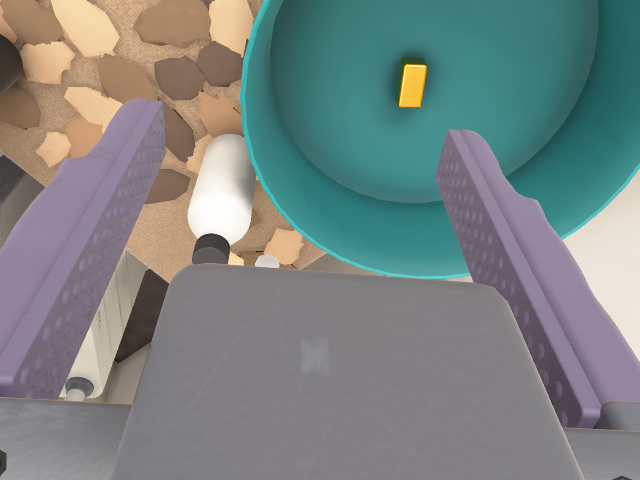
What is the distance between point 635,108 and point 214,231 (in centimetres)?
40.7

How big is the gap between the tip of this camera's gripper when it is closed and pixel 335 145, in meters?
0.490

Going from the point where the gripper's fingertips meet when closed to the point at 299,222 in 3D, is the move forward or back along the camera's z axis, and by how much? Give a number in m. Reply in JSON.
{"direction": "forward", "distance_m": 0.397}

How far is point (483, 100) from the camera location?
0.621m

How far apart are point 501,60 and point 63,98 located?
1.555ft

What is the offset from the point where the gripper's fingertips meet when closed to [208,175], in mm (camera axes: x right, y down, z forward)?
(-108, -36, 402)

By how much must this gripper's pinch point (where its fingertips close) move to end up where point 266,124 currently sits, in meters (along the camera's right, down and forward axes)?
(-0.047, -0.082, 0.374)

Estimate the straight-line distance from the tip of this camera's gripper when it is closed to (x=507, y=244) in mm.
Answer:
72

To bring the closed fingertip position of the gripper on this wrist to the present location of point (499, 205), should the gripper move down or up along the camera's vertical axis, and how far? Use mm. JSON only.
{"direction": "down", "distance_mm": 21}

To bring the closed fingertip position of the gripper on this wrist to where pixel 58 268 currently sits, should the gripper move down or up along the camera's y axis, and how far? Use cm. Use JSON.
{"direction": "down", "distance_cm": 3.4}

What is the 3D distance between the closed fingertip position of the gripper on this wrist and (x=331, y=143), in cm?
48.9

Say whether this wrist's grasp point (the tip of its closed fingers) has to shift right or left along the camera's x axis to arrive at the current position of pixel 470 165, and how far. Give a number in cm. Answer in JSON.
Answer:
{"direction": "right", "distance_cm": 4.3}

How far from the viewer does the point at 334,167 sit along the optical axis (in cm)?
66.6

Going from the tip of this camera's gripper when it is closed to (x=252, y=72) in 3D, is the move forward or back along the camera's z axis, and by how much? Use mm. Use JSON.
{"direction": "forward", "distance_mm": 309}

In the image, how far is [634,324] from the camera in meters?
0.818

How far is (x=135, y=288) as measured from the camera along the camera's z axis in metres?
1.295

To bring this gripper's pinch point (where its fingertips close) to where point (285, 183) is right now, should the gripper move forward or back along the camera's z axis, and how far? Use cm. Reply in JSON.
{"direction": "forward", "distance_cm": 38.9}

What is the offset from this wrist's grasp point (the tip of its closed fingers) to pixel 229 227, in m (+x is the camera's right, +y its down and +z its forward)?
(-0.080, 0.017, 0.362)

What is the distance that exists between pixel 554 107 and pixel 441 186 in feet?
1.745

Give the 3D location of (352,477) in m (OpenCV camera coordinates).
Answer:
(0.002, 0.015, 0.035)
